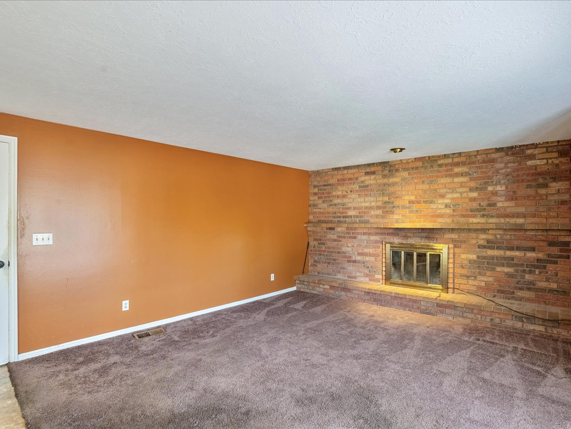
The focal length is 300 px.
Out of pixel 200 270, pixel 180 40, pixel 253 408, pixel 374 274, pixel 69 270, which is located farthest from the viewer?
pixel 374 274

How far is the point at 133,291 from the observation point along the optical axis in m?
3.59

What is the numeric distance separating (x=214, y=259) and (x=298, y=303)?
1.47m

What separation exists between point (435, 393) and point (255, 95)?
8.70 feet

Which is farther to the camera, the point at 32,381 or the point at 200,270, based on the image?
the point at 200,270

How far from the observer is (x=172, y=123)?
119 inches

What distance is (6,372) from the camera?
2689mm

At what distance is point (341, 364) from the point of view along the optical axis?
2718 millimetres

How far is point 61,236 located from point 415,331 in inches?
156

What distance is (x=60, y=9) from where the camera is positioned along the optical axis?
140 cm

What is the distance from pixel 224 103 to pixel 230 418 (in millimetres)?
2302

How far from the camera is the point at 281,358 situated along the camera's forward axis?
286cm

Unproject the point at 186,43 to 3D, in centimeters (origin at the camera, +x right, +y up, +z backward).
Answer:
(-53, 91, -163)

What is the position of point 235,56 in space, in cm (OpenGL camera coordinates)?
(-28, 91, -175)

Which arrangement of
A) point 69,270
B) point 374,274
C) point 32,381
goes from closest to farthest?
point 32,381 < point 69,270 < point 374,274

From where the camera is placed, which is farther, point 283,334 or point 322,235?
point 322,235

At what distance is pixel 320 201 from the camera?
5.74 m

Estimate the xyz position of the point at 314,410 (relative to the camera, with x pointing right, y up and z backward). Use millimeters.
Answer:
(207, -1357, -2087)

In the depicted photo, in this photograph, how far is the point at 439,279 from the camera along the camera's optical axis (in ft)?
14.2

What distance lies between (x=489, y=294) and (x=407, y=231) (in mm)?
1341

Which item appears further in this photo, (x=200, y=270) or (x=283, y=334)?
(x=200, y=270)

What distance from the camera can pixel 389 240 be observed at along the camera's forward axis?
482 centimetres

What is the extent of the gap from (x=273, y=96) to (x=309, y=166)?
313 centimetres
